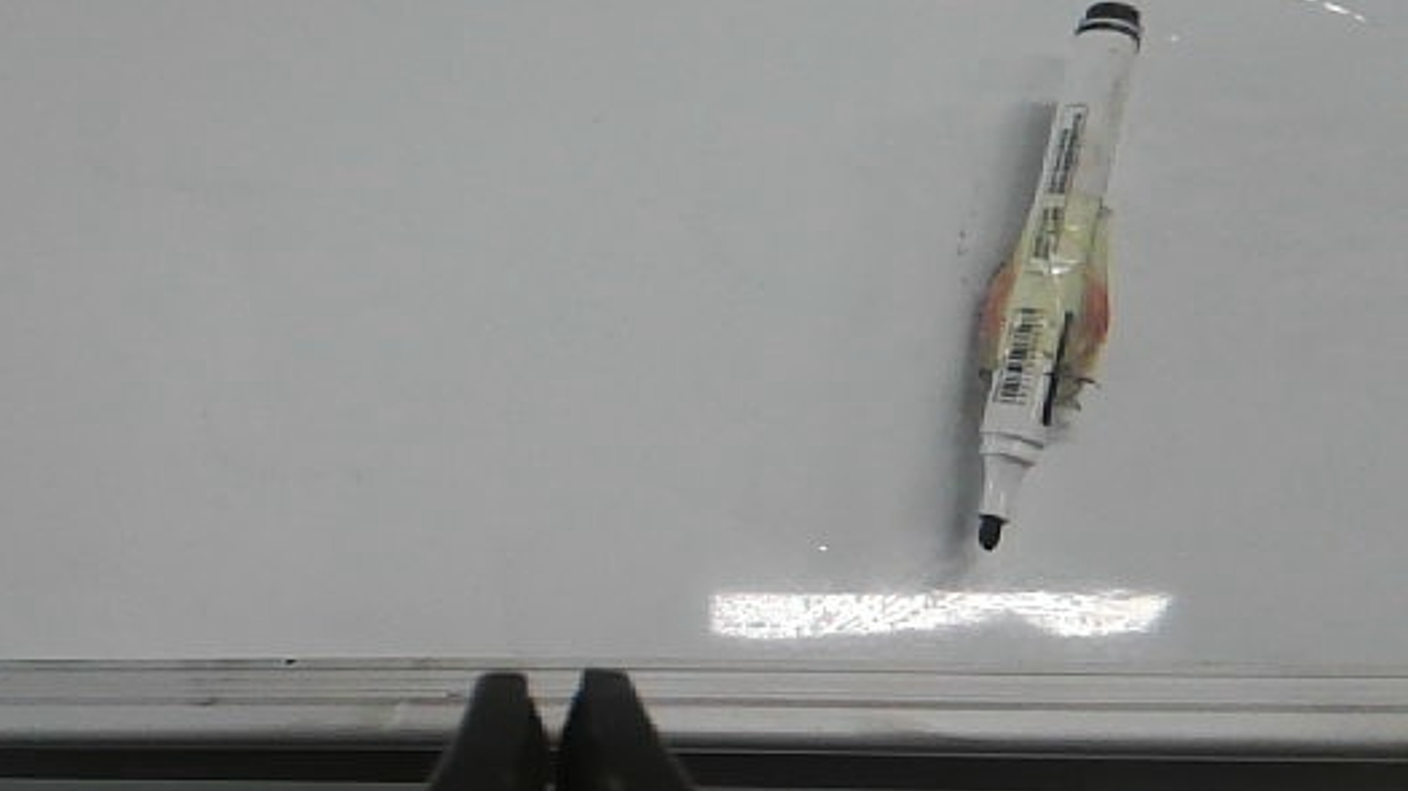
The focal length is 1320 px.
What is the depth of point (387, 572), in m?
0.327
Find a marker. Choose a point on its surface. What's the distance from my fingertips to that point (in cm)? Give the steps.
Where the fingertips would meet: at (546, 767), depth ≈ 11.6 cm
Marker: at (1047, 304), depth ≈ 31.4 cm
Ahead = object depth − fingertip depth = 31.4 − 11.6 = 19.8 cm
Right of the fingertips ≈ 11.8 cm
Down from the fingertips ≈ -5.4 cm
Straight-line distance = √(ahead² + right² + down²) = √(19.8² + 11.8² + (-5.4)²) = 23.7 cm
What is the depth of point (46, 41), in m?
0.369
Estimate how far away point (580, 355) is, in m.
0.338
